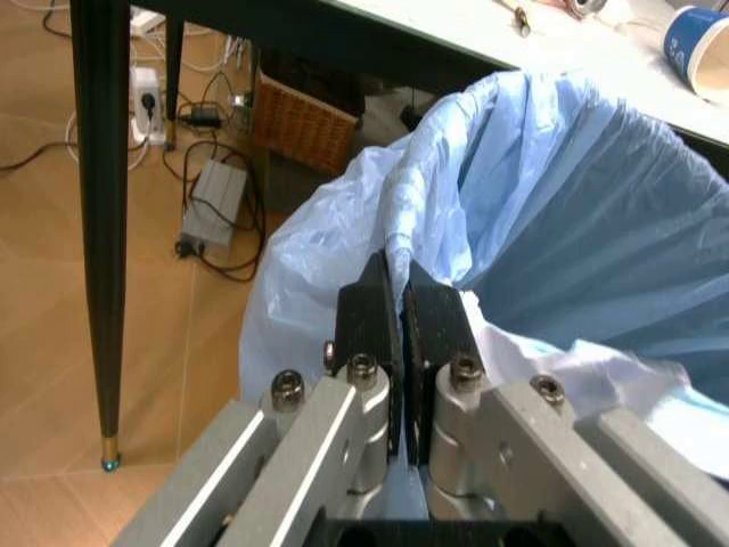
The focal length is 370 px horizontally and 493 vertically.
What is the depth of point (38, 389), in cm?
76.4
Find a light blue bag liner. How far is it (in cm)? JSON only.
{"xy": [553, 202], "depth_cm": 22.7}
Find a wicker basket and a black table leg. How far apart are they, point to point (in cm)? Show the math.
Wicker basket: at (302, 128), depth: about 110.7 cm
Black table leg: at (107, 227), depth: about 44.3 cm
Gap in the image plane: about 32.0 cm
Depth gap = 110.7 - 44.3 = 66.4 cm
Distance = sqrt(gap in the image plane^2 + depth gap^2) = sqrt(32.0^2 + 66.4^2) = 73.7 cm
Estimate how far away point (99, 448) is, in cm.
74.9
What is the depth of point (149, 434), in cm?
79.1
